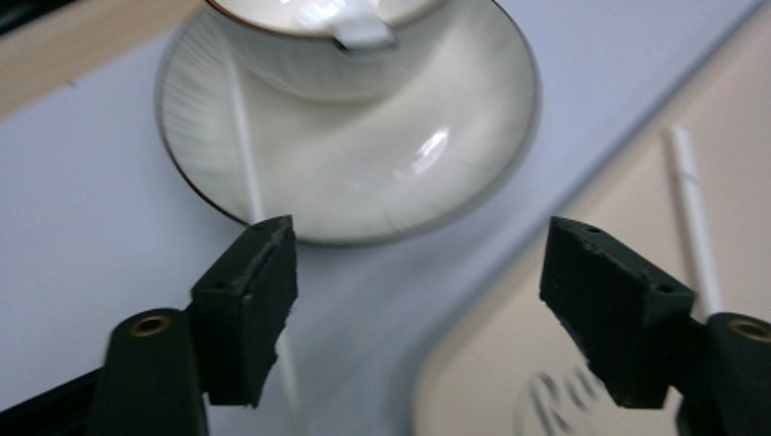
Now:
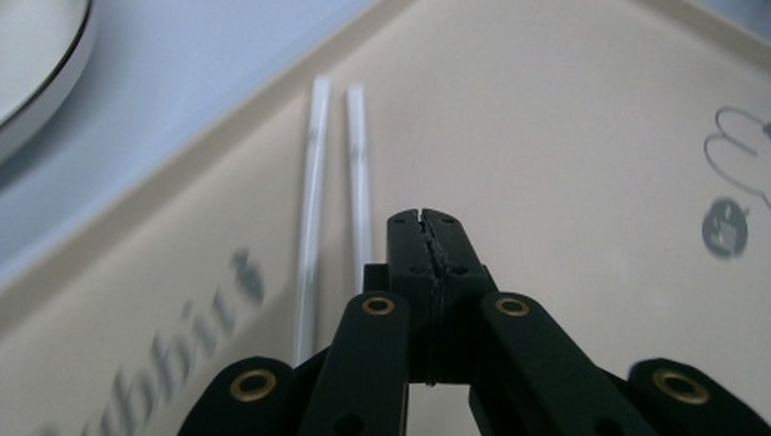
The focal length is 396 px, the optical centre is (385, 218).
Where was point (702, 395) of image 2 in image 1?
on the gripper
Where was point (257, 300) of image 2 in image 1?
hidden
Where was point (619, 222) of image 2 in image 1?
out of view
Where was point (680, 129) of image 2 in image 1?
out of view
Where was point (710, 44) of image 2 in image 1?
out of view
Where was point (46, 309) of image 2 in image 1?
[510, 289]
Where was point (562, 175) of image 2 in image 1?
out of view
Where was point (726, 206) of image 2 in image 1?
out of view
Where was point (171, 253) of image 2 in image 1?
hidden
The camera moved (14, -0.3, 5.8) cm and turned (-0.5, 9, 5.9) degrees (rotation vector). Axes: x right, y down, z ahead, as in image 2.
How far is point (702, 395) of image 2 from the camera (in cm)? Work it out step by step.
Match in image 1: it moves with the camera, so can't triangulate
Depth ≈ 5.3 cm
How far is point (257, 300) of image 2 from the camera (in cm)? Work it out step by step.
Match in image 1: hidden, so can't triangulate
Depth ≈ 13.6 cm
